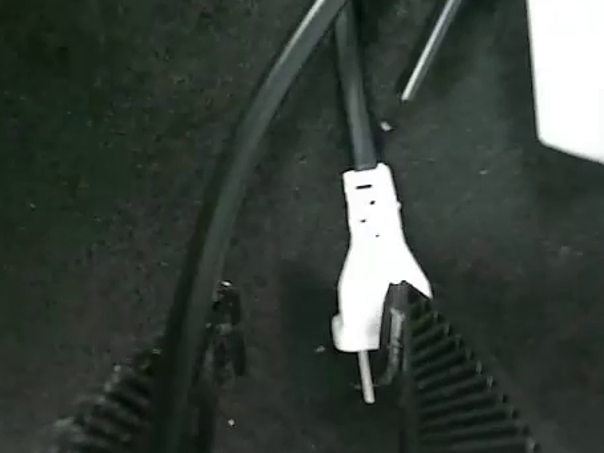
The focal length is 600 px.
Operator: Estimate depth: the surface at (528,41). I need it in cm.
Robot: 12.5 centimeters
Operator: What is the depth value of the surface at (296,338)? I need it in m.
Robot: 0.145 meters
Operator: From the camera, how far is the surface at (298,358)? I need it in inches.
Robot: 5.8 inches
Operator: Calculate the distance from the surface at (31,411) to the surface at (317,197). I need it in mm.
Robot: 89 millimeters
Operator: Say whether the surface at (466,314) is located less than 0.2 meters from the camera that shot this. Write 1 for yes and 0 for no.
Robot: 1
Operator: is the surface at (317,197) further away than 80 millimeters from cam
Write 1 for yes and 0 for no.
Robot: 1
